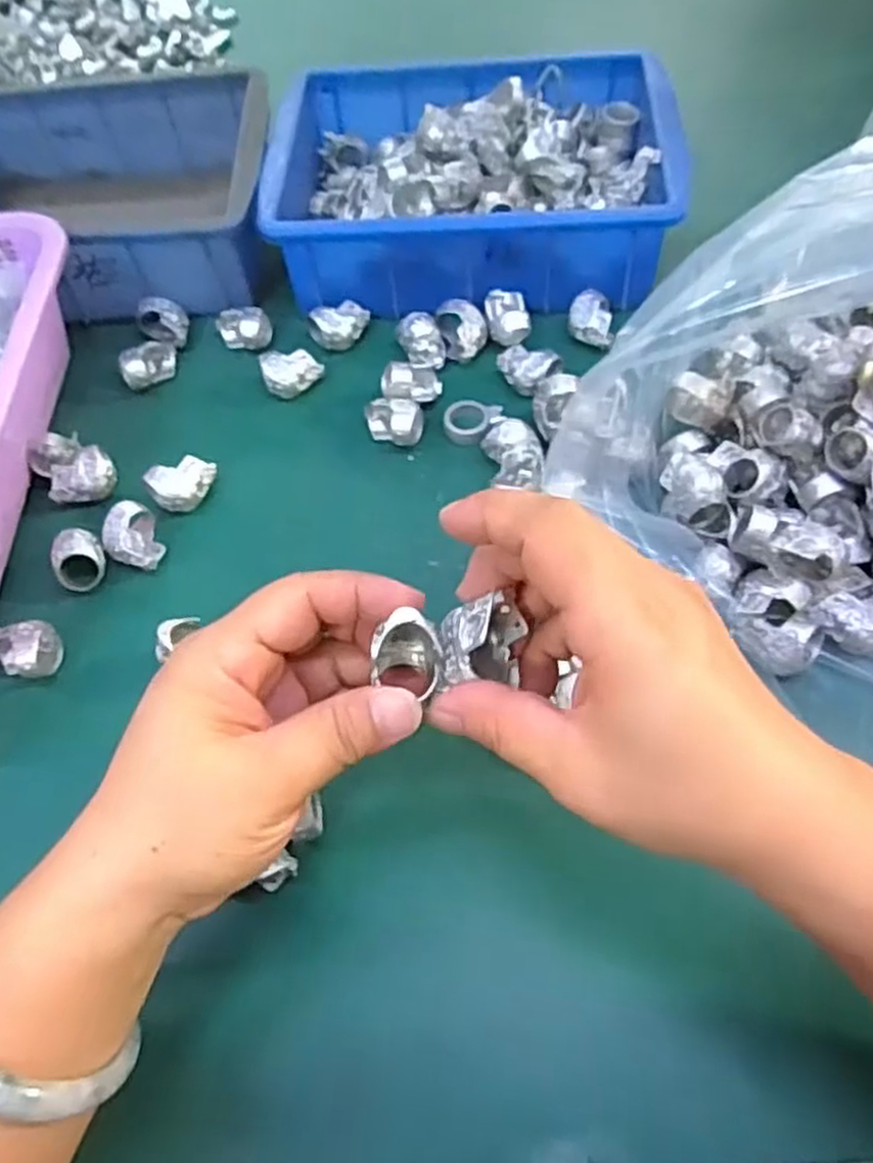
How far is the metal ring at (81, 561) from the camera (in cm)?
40.2
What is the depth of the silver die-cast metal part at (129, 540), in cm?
40.8
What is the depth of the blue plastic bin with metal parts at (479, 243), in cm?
50.6
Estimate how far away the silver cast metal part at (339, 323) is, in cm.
48.4
